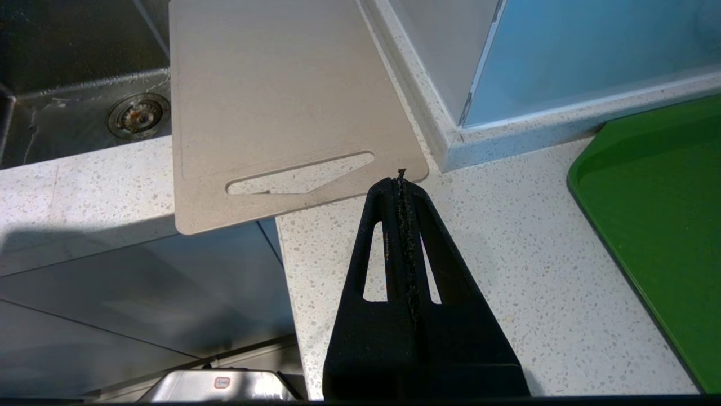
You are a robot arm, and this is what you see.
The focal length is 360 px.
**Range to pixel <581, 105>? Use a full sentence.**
Pixel <581, 105> sits 337 mm from the camera.

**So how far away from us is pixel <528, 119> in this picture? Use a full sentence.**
The scene depth at pixel <528, 119> is 332 mm.

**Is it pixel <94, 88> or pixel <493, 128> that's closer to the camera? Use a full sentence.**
Comparing pixel <94, 88> and pixel <493, 128>, the smaller distance from the camera belongs to pixel <493, 128>.

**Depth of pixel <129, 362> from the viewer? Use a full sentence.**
The distance between the camera and pixel <129, 362> comes out to 704 mm.

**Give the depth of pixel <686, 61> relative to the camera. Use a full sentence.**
Pixel <686, 61> is at a depth of 323 mm.

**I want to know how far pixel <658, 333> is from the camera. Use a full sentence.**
The depth of pixel <658, 333> is 279 mm.

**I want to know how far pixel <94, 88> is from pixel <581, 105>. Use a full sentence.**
In the real scene, pixel <94, 88> and pixel <581, 105> are separated by 852 mm, point to point.

